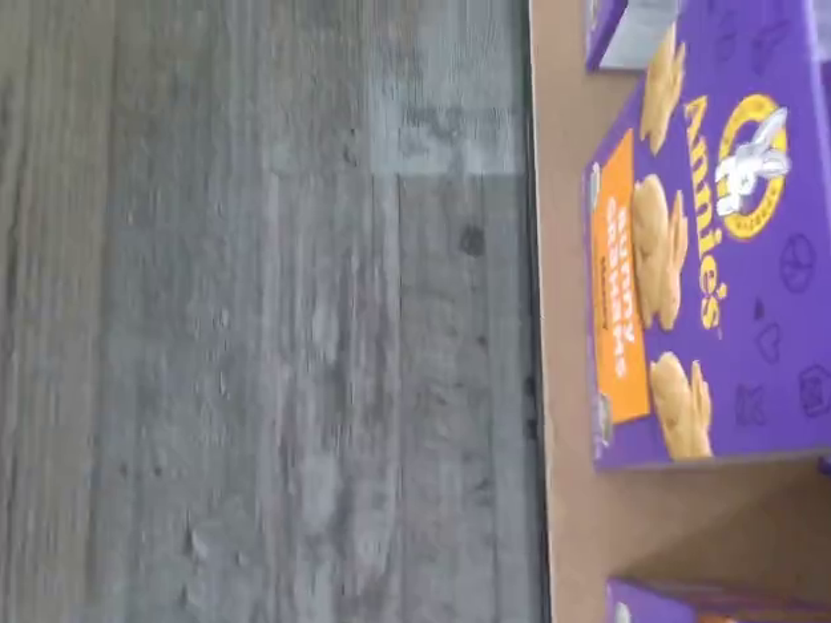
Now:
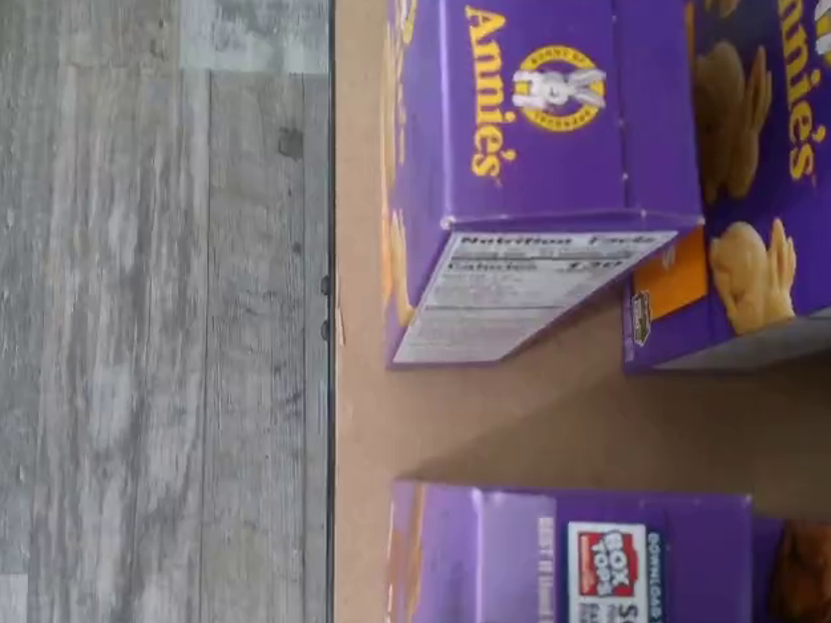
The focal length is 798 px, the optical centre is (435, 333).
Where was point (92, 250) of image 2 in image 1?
[298, 347]
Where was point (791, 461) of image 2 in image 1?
out of view
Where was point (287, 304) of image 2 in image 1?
[474, 395]
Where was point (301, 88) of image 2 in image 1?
[479, 187]
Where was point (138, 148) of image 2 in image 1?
[336, 250]
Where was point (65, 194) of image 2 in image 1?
[273, 295]
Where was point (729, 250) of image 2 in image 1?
out of view
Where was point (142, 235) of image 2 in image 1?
[342, 332]
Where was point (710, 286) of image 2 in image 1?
out of view
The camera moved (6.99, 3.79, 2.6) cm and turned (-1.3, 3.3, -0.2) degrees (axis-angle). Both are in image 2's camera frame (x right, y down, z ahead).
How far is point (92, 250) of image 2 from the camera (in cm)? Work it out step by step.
In image 1: (298, 347)
Lens distortion: small
Corrected for the turn = (298, 347) rotated by (1.3, -3.3, 0.2) degrees = (250, 328)
Shift in x = 250 - 92 = 158 px
Pixels from centre = 250 - 435 = -185 px
Depth = (focal length * move right - pixels from centre * move ahead) / shift = (798 * 6.99 - (-185) * 2.6) / 158 = (5578.02 - (-481)) / 158 = 6059.02 / 158 = 38.3 cm
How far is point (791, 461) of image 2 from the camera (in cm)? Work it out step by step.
In image 1: out of view, so can't triangulate
Depth: about 34.7 cm
